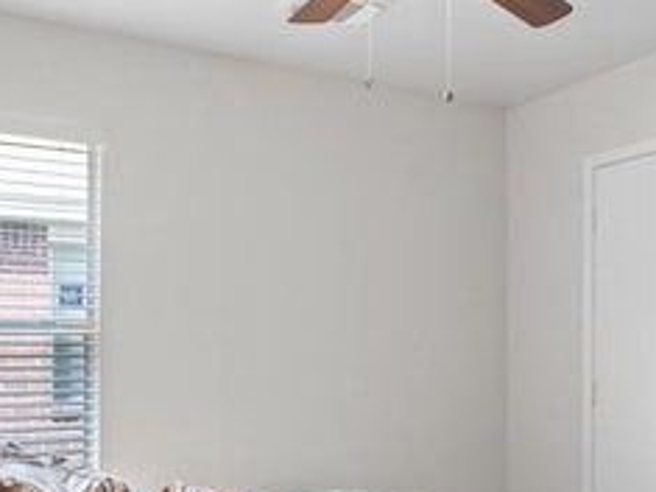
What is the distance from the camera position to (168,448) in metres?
3.56

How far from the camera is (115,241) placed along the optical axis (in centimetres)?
359

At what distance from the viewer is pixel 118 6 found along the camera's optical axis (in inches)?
132

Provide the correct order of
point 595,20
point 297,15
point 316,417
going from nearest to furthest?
1. point 297,15
2. point 595,20
3. point 316,417

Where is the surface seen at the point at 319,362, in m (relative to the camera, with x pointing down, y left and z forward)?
(0.55, 0.03, 3.95)

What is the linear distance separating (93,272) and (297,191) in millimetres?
1002

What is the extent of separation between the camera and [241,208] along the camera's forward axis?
385cm

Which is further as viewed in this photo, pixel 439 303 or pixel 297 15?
pixel 439 303

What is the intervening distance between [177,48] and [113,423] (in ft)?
5.28

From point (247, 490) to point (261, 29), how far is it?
77.2 inches

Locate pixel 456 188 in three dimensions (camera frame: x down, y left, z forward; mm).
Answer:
(-290, -682, 4420)

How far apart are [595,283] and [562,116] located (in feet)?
2.86

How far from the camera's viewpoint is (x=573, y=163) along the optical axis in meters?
4.11

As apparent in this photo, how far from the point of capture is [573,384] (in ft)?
13.2

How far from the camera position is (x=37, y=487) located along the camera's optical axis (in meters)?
1.87

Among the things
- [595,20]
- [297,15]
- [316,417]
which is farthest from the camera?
[316,417]

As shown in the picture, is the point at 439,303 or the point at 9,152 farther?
the point at 439,303

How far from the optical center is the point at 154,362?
11.8 feet

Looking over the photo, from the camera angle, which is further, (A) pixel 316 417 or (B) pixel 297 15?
(A) pixel 316 417

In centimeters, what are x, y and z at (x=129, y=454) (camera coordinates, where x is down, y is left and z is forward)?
(86, 81, 347)

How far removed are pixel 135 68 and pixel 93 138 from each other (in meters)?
0.36

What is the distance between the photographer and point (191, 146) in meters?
3.78

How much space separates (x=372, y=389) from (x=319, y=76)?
4.97 feet
